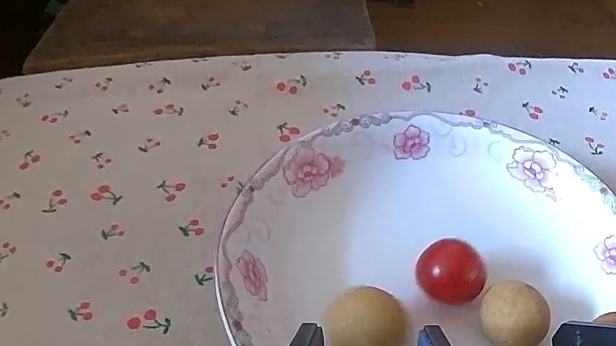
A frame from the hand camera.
If this were one lens of a stereo pair, which would show the smaller disparity between left and right images: the red cherry tomato at (448,272) or the dark wooden stool at (170,16)?
1: the dark wooden stool 2: the red cherry tomato
Answer: 1
If the dark wooden stool at (170,16) were stacked directly on top of the red cherry tomato at (448,272), which way would the dark wooden stool at (170,16) have to shift sideways in the image: right or left?
1: left 2: right
Answer: 2
Would light from a torch held at the dark wooden stool at (170,16) have to travel right or left across the picture to reach the red cherry tomato at (448,272)?
1: left 2: right
Answer: 2
Assuming they are the same real size, which would fill more of this camera's frame, the dark wooden stool at (170,16) or the tan longan at (365,317)?
1: the tan longan 2: the dark wooden stool
Answer: 1
